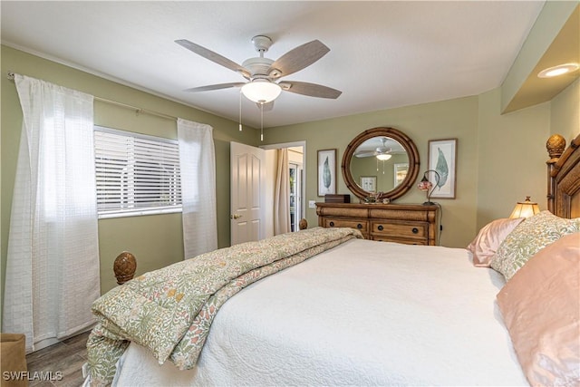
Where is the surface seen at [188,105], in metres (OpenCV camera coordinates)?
(-1.31, -1.13, 3.37)

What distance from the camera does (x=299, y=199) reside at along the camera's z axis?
6414 millimetres

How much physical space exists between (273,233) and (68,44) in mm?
4116

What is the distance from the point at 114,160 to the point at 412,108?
350 cm

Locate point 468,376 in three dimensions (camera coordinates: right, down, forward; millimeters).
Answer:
(476, 489, 702)

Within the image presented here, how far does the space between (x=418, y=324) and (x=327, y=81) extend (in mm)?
2312

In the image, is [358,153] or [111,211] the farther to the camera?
[358,153]

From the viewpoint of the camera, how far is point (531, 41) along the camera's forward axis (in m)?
1.77

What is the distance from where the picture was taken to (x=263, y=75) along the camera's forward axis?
1.83 metres

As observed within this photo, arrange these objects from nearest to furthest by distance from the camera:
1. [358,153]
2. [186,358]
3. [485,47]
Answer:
[186,358] → [485,47] → [358,153]

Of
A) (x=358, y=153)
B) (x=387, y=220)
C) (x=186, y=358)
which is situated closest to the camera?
(x=186, y=358)

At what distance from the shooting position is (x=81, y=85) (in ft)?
7.82

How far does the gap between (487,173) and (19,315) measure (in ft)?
14.7

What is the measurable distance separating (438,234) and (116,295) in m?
3.33

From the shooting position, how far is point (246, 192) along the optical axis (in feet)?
13.3

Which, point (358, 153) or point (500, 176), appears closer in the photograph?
point (500, 176)

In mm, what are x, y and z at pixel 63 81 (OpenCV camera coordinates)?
(-1963, -975, 2279)

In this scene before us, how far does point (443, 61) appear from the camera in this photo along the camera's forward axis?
7.28ft

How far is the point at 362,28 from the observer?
5.84 ft

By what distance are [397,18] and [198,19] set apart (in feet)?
4.17

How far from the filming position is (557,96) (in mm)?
2297

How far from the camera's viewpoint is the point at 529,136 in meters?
2.59
